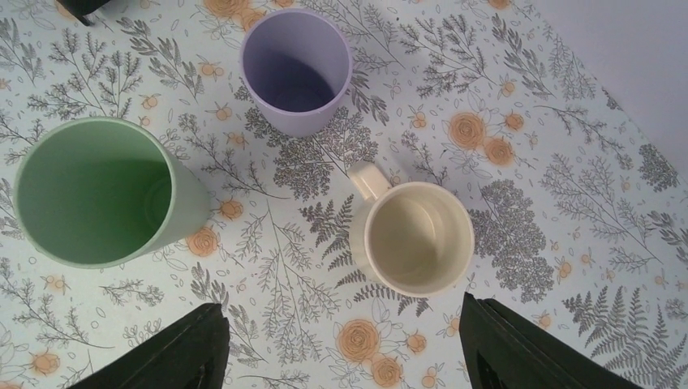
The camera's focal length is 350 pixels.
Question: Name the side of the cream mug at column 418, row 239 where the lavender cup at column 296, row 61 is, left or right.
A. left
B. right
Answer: A.

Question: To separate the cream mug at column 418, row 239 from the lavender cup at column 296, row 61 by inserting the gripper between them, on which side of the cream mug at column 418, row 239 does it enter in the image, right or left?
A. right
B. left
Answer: B.

